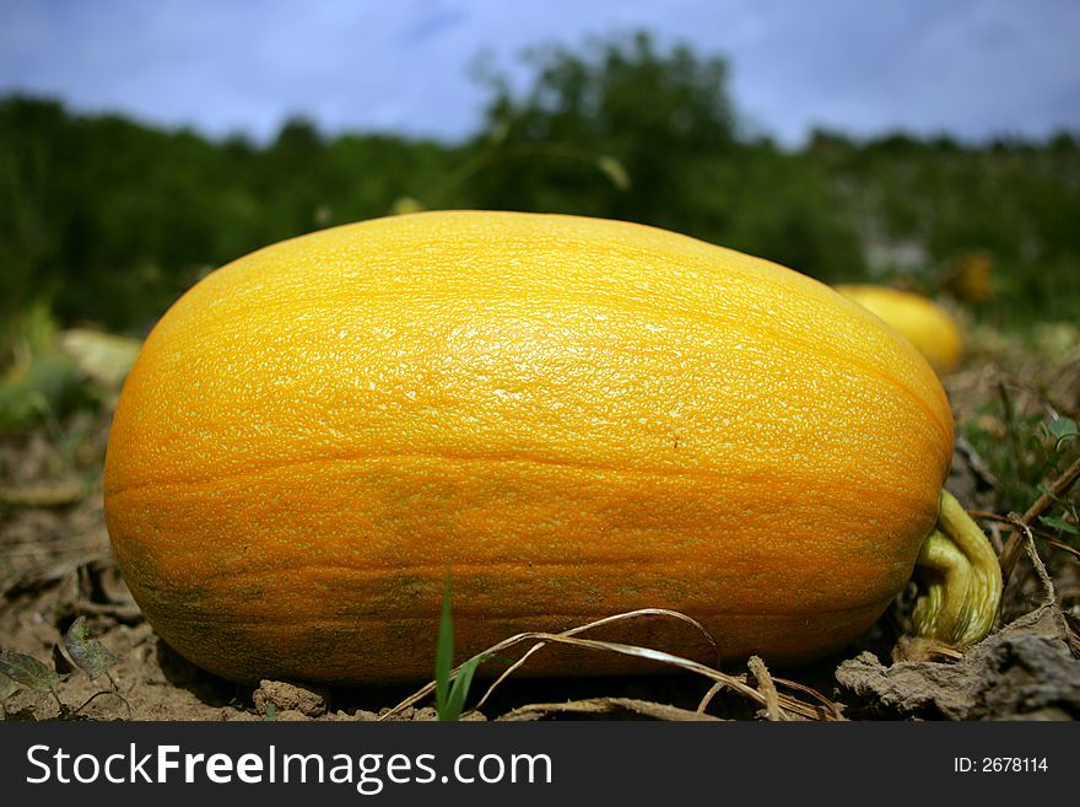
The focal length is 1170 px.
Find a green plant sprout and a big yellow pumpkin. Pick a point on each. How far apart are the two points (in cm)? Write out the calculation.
Green plant sprout: at (444, 667), depth ≈ 39.9 cm
Big yellow pumpkin: at (516, 451), depth ≈ 43.7 cm
Offset in the image plane ≈ 7.6 cm
Depth offset = 43.7 − 39.9 = 3.8 cm
Total distance = √(offset in the image plane² + depth offset²) = √(7.6² + 3.8²) = 8.5 cm
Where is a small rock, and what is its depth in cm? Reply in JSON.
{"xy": [290, 700], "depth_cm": 47.5}
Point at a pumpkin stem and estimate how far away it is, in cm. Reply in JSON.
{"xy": [956, 579], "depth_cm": 50.6}
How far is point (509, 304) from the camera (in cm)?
45.8
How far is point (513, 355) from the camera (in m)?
0.446
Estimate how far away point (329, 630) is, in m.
0.461
